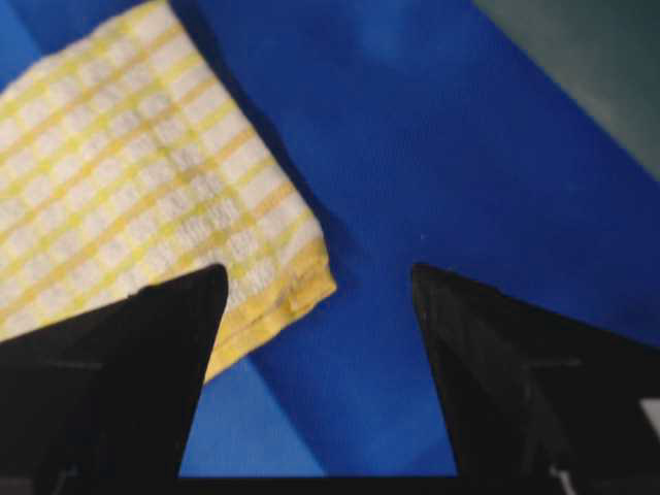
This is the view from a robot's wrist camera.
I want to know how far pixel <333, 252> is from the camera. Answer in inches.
Around 9 in.
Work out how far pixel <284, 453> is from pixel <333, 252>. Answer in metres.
Around 0.07 m.
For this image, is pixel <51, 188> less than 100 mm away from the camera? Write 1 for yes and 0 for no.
0
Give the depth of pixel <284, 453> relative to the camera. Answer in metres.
Around 0.21 m.
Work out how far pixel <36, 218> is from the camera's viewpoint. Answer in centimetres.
Around 24 cm.
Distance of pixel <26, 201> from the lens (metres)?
Around 0.25 m.
